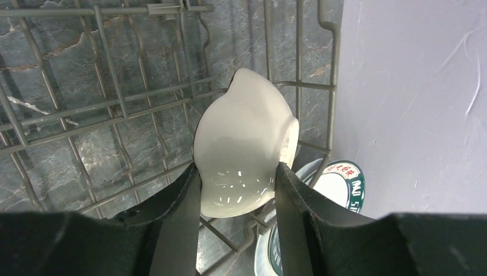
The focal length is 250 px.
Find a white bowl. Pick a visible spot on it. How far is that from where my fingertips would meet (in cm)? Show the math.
Where the fingertips would meet: at (239, 166), depth ≈ 15.0 cm
White bowl: at (247, 130), depth ≈ 13.2 cm
Ahead = object depth − fingertip depth = 13.2 − 15.0 = -1.8 cm
Right of the fingertips ≈ 0.4 cm
Down from the fingertips ≈ -2.1 cm
Distance = √(ahead² + right² + down²) = √((-1.8)² + 0.4² + (-2.1)²) = 2.8 cm
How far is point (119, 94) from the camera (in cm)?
18.1
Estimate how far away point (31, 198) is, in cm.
16.3
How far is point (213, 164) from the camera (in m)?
0.132
